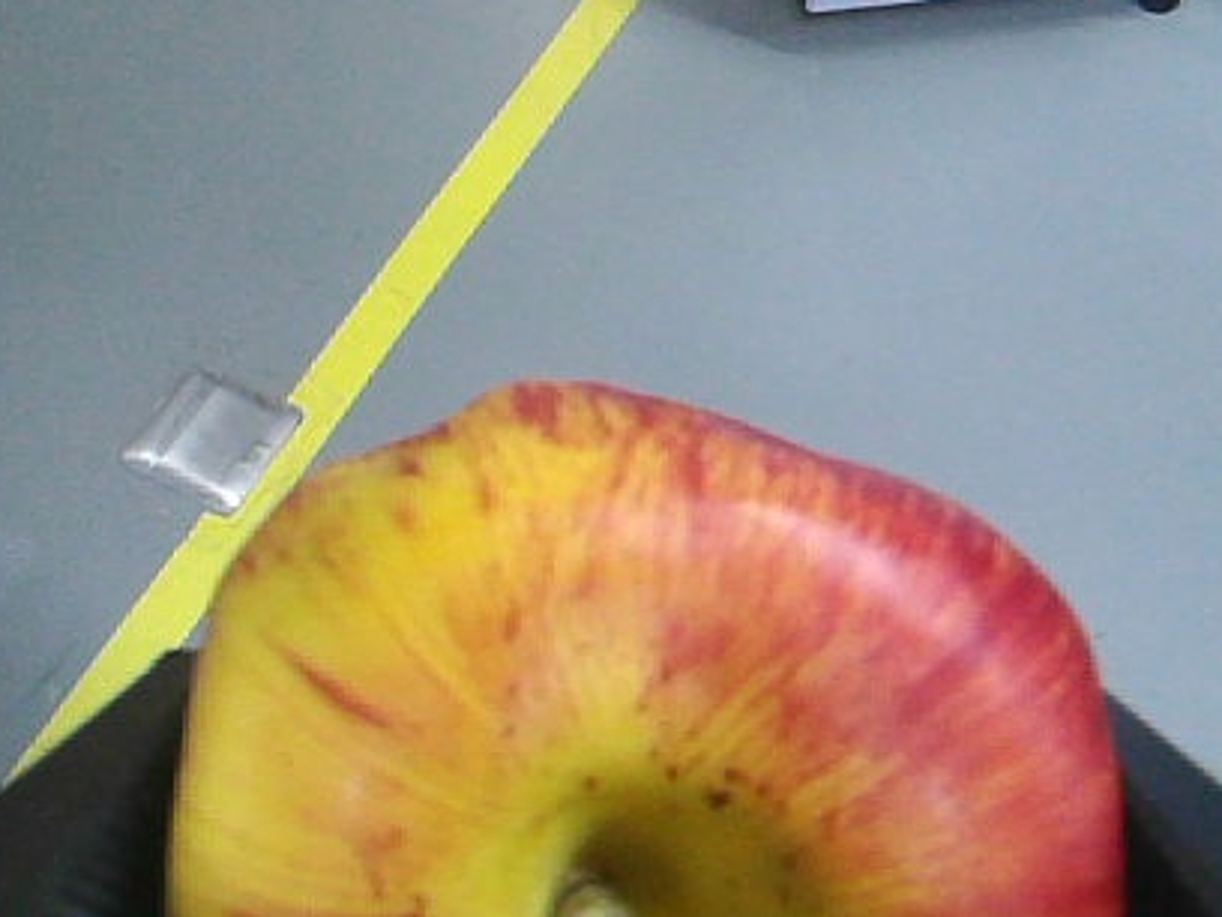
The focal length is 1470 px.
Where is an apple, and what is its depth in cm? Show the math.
Position in the image: (651, 783)
Opposite edges: (181, 771), (1115, 771)
Apparent size = 1115 - 181 = 934 px
Physical size ≈ 6.4 cm
Depth = focal length × physical size / apparent size = 1470 × 6.4 / 934 = 10.1 cm
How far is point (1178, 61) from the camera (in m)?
1.54
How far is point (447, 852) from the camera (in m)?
0.10
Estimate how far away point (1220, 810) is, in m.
0.10
